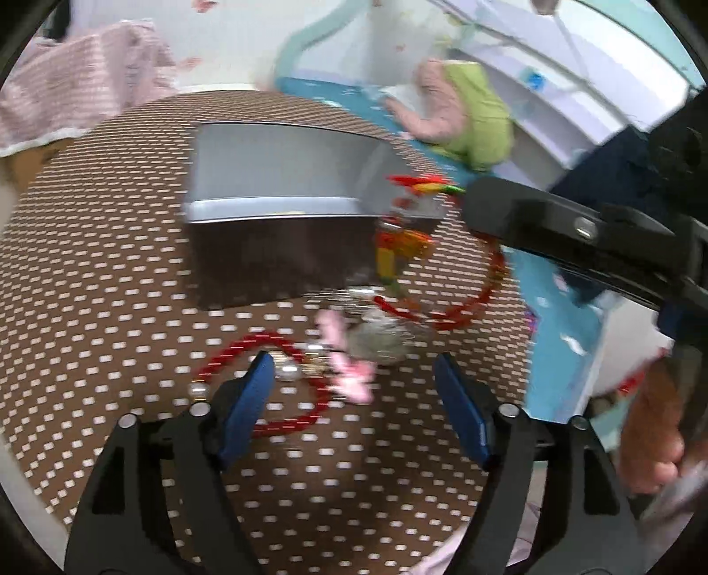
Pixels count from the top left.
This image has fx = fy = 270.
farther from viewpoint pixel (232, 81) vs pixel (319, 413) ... pixel (232, 81)
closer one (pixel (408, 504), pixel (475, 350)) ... pixel (408, 504)
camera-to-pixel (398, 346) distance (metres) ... 0.166
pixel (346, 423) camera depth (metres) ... 0.135
